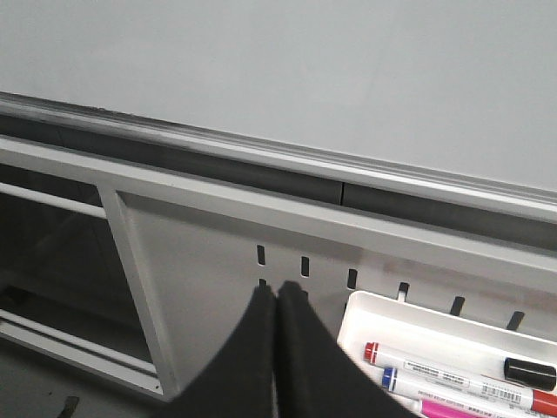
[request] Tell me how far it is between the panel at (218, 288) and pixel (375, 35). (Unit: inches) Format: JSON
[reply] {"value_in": 11.3}
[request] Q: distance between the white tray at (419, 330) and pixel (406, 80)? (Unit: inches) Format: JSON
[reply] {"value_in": 7.9}
